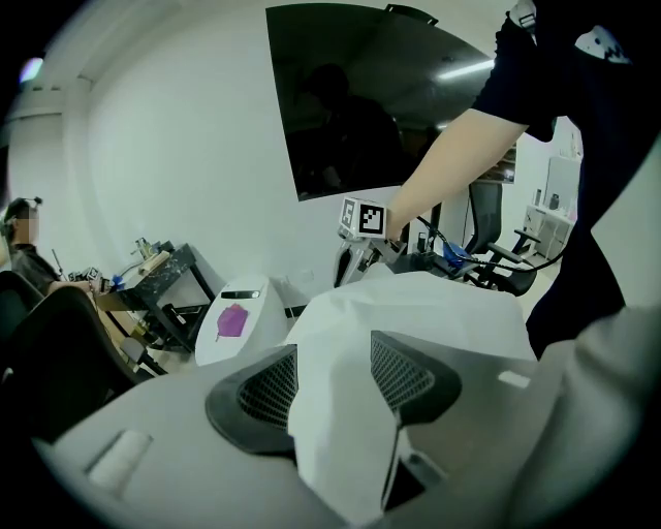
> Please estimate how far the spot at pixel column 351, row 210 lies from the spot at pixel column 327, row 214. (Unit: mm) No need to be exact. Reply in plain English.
~685 millimeters
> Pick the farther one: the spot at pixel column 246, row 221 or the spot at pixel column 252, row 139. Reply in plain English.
Looks like the spot at pixel column 246, row 221.
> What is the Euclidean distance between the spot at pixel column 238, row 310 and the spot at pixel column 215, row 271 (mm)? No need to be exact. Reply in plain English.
470 millimeters
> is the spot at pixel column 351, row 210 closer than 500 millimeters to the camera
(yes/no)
yes
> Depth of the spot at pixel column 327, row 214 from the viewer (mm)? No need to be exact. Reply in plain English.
Somewhere near 934 millimeters.
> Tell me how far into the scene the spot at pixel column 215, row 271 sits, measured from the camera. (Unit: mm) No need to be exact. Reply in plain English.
Close to 995 millimeters.
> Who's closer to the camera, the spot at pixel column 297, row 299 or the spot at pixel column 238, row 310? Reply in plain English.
The nearer one is the spot at pixel column 238, row 310.
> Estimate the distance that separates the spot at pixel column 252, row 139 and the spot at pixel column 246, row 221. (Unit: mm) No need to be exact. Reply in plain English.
That's roughly 473 millimeters.
